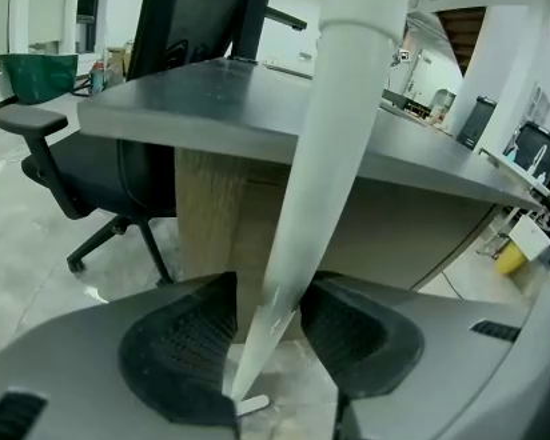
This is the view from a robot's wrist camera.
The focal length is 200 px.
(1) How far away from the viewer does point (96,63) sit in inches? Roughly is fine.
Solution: 57 inches.
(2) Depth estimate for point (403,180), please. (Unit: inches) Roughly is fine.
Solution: 3 inches.
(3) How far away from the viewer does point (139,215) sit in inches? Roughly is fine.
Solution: 18 inches.
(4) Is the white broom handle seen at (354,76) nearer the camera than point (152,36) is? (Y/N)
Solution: Y.
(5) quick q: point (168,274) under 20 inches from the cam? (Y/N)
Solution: N.
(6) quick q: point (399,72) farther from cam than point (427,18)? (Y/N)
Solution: Y.
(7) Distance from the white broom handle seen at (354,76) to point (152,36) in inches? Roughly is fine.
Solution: 13 inches.
